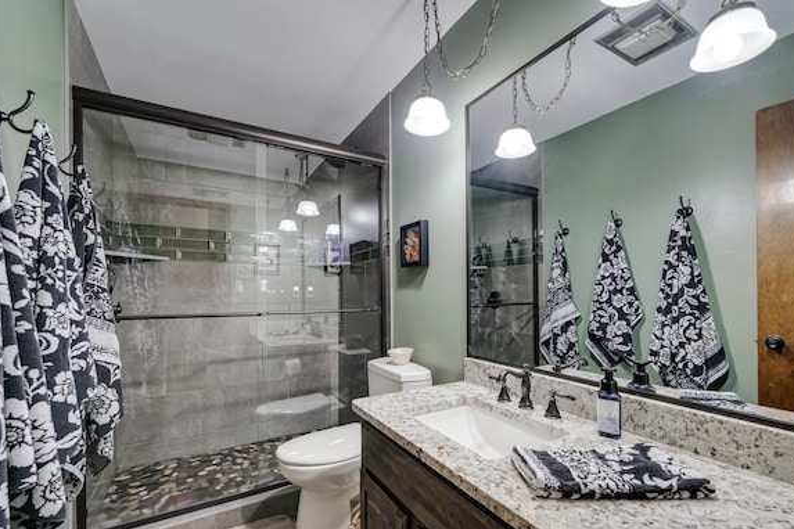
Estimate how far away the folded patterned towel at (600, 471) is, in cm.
69.7
